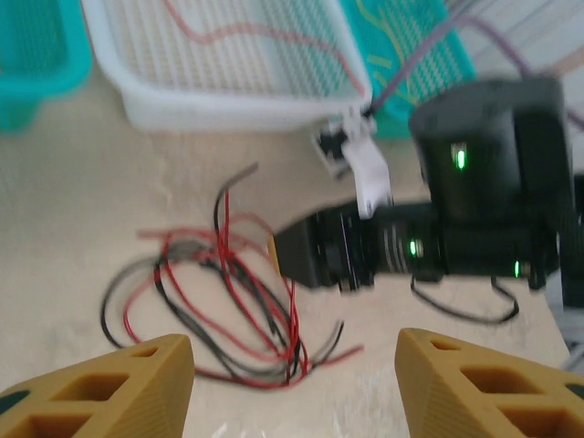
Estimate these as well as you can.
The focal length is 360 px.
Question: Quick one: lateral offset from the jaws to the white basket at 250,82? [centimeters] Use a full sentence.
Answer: With respect to the gripper tips, the lateral displacement of the white basket at 250,82 is 5.0 cm to the left.

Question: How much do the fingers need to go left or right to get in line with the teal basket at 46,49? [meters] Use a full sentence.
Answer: The sideways correction needed to align the end effector with the teal basket at 46,49 is 0.179 m to the left.

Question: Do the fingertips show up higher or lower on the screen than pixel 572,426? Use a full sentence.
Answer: In the photo, the fingertips appear higher than pixel 572,426.

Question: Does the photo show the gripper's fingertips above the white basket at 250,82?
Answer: No.

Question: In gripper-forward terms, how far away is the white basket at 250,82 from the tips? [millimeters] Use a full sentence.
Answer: In the gripper's forward direction, the gap from the tips to the white basket at 250,82 measures 388 mm.

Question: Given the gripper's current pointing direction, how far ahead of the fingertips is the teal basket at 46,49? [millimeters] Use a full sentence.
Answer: Moving straight along its axis, the tool tip reaches the level of the teal basket at 46,49 after 213 mm.

